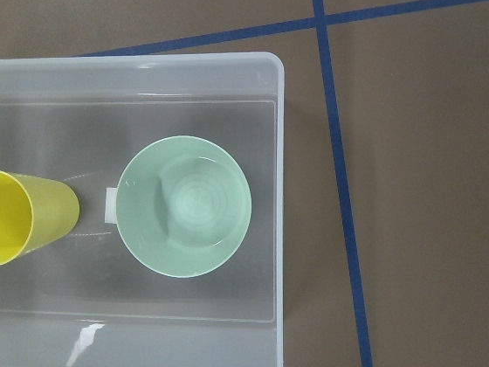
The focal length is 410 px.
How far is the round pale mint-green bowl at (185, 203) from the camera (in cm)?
35.2
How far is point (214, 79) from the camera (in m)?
0.34
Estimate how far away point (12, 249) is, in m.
0.36
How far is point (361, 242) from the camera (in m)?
0.37
